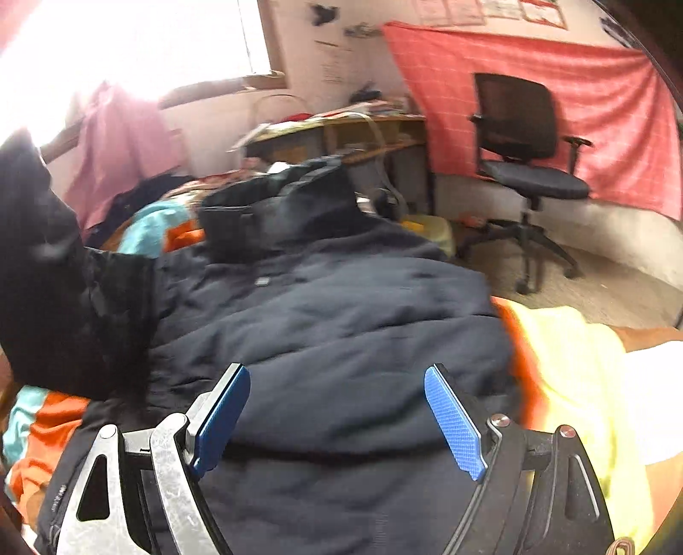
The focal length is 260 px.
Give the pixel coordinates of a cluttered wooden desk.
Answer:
(341, 128)

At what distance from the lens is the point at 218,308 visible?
33.6 centimetres

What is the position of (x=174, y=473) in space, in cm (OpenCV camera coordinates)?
(-4.1, 4.5, 4.6)

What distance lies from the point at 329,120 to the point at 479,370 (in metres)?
0.70

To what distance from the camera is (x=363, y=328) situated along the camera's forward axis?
9.02 inches

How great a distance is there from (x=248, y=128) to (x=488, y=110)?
1102 millimetres

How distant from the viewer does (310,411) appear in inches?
7.44

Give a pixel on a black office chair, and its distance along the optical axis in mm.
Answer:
[525,141], 875 mm

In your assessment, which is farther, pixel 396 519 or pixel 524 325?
pixel 524 325

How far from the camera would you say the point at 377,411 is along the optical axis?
0.18m

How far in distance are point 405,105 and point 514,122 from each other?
647 millimetres

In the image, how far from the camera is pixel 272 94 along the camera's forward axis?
0.83m

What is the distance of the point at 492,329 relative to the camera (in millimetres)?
205

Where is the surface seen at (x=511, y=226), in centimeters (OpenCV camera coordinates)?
(94.9, -38.9, 117.1)

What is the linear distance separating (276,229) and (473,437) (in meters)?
0.34

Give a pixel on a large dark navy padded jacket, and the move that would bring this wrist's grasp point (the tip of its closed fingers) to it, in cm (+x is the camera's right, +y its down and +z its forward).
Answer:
[341,308], offset (0.3, -2.6, 11.9)

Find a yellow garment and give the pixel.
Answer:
(567,376)

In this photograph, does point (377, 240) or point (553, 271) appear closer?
point (377, 240)

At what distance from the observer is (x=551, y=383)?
197mm

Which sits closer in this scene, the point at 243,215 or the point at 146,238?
the point at 243,215

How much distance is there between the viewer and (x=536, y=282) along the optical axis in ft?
3.23
